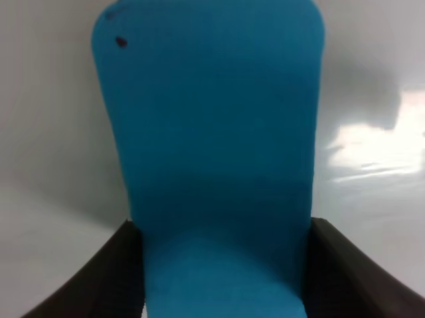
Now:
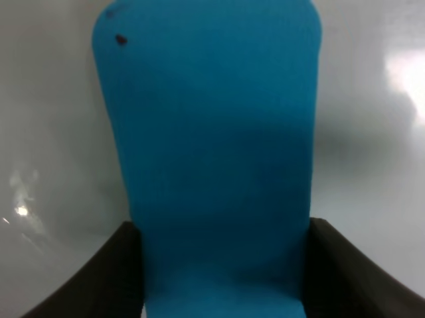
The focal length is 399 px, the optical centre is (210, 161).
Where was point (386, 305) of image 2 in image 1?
on the gripper
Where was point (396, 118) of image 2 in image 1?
out of view
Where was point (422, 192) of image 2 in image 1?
out of view
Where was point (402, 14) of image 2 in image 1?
out of view
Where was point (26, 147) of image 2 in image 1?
out of view
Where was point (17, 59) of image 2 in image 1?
out of view
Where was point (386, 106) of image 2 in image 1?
out of view
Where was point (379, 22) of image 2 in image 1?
out of view
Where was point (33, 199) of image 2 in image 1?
out of view
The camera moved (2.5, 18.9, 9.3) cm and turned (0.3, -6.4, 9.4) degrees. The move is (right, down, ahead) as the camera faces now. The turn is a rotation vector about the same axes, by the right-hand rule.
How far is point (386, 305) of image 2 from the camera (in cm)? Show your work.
In image 1: it moves with the camera, so can't triangulate
Depth ≈ 8.9 cm
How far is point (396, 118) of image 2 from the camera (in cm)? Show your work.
In image 1: out of view, so can't triangulate
Depth ≈ 10.5 cm
